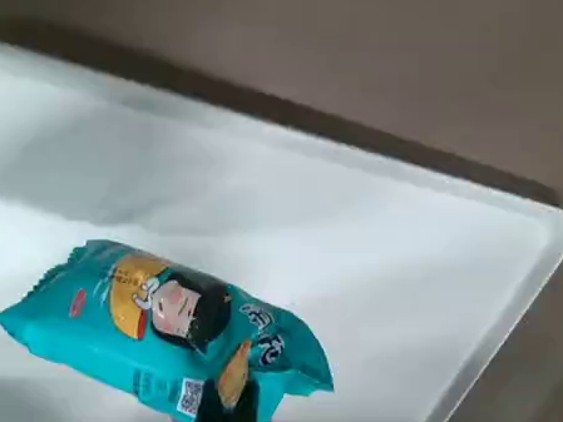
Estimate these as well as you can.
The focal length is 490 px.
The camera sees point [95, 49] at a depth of 7.2 in.
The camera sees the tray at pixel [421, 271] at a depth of 12.0 in.
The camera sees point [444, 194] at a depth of 11.1 in.
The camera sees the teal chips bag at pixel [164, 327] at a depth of 5.6 in.
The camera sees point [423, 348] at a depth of 13.6 in.
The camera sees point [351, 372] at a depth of 13.0 in.
